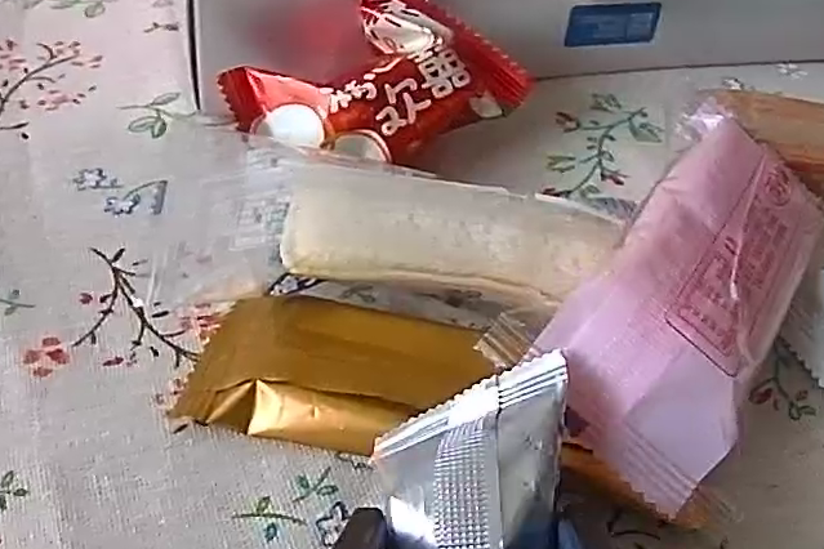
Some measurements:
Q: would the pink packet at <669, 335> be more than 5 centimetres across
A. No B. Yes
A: A
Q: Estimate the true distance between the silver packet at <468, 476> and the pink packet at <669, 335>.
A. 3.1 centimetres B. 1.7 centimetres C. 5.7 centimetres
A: C
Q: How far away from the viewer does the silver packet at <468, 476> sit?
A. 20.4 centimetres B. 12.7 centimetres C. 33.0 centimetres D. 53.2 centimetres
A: B
